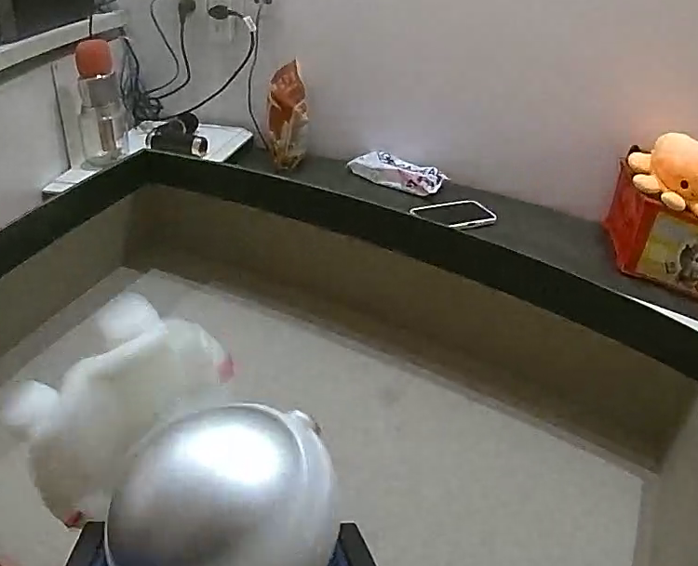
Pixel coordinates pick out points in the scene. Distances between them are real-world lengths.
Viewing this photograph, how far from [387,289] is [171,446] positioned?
0.162m

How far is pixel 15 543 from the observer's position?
14.7cm

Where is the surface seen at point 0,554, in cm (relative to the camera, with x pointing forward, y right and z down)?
(14.2, -10.9, 8.4)

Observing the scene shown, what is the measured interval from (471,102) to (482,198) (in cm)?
20.0

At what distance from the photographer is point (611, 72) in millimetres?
1030

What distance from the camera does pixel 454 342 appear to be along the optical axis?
0.239 m

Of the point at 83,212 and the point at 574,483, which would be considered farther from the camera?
the point at 83,212

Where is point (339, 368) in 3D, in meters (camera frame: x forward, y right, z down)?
(0.234, -0.004, 0.035)

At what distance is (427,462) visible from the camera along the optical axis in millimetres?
199

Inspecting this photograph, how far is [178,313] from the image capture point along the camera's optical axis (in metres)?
0.251

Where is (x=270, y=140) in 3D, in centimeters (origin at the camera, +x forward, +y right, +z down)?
(118.0, -15.4, -30.2)

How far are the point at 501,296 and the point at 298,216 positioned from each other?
0.306 feet

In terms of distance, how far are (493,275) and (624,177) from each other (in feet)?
3.296

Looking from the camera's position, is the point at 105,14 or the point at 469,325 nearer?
the point at 469,325

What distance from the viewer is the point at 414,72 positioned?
1136 mm

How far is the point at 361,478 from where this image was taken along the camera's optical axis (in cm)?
19.0

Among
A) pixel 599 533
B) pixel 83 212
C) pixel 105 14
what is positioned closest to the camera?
pixel 599 533

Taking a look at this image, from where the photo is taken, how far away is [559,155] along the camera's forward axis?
3.775 feet

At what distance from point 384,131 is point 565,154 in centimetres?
38.9

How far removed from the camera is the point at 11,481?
0.166 m

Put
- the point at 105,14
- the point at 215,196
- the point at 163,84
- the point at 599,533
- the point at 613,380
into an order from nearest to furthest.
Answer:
the point at 599,533 → the point at 613,380 → the point at 215,196 → the point at 105,14 → the point at 163,84

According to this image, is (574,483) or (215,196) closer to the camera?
(574,483)

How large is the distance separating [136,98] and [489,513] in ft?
4.241
